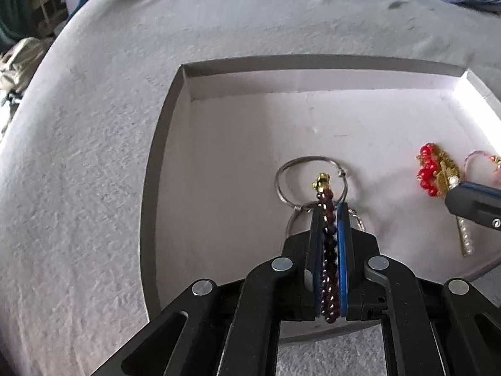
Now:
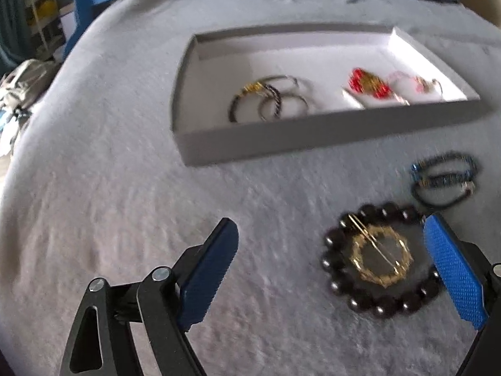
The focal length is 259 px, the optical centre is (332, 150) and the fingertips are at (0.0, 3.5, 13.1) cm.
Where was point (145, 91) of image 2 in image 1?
[111, 157]
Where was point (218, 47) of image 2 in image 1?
[219, 83]
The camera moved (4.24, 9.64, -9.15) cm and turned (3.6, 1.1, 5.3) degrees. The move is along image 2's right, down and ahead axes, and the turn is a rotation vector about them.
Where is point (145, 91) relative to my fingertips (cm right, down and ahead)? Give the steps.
In image 1: (111, 157)
Lens distortion: too large to triangulate
Depth ≈ 22.8 cm
Right of the camera ≈ -20.8 cm
Down from the camera ≈ -6.6 cm
From the fingertips = (right, down, depth) − fingertips = (-20.8, -6.6, 22.8) − (0.0, 3.5, 13.1) = (-20.8, -10.1, 9.7) cm
Between the fingers? no
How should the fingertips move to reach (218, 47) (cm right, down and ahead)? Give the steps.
In image 1: (219, 83)
Lens distortion: too large to triangulate
Depth ≈ 28.4 cm
Right of the camera ≈ -14.3 cm
Down from the camera ≈ -12.9 cm
From the fingertips = (right, down, depth) − fingertips = (-14.3, -12.9, 28.4) − (0.0, 3.5, 13.1) = (-14.3, -16.4, 15.3) cm
Between the fingers? no
